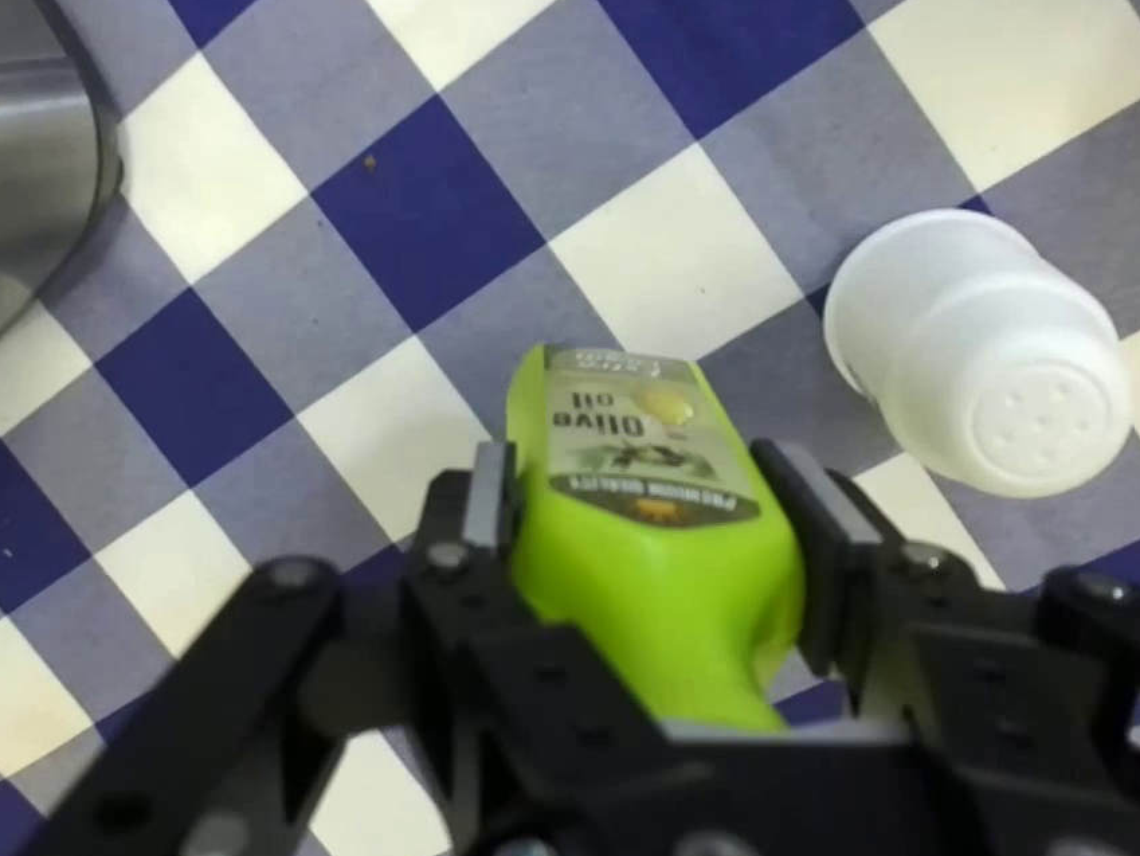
width of the white shaker - 0.039 m.
Distance (the white shaker located at column 984, row 352, the bottle located at column 655, row 567) - 0.069 m.
the white shaker depth - 0.158 m.
